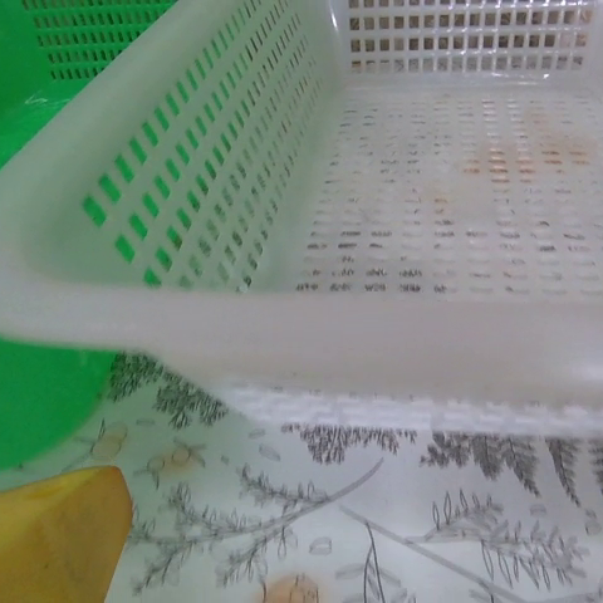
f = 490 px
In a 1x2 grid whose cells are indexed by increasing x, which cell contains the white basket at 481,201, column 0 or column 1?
column 1
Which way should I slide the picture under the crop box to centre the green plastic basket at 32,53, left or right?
right
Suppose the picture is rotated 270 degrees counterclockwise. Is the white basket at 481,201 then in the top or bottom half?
bottom
